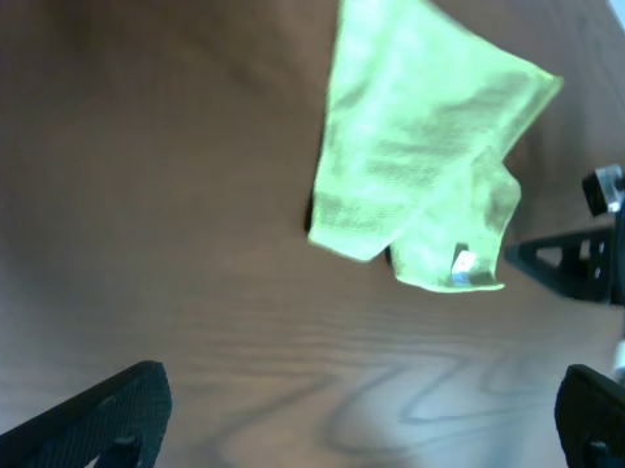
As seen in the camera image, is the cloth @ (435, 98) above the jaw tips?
Yes.
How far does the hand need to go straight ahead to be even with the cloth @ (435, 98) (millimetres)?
309mm.
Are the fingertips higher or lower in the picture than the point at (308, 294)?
Lower.
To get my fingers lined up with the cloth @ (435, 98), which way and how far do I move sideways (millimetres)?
66mm to the right.
